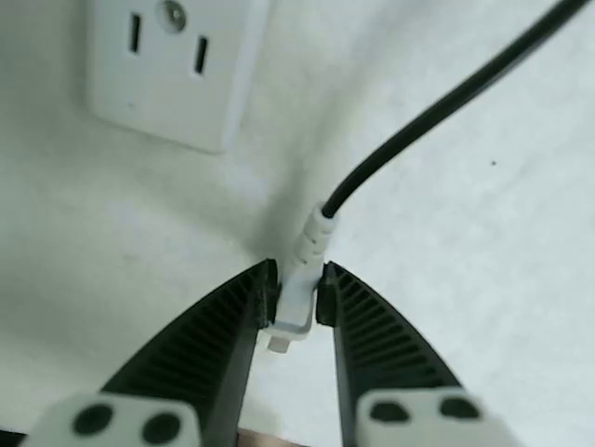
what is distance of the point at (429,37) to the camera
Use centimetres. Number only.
9.0
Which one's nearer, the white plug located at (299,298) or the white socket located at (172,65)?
white socket
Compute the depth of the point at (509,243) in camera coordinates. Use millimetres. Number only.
122
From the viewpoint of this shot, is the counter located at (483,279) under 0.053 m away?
No.
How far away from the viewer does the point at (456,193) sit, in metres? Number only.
0.113
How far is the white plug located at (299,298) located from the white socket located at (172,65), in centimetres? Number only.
7.3
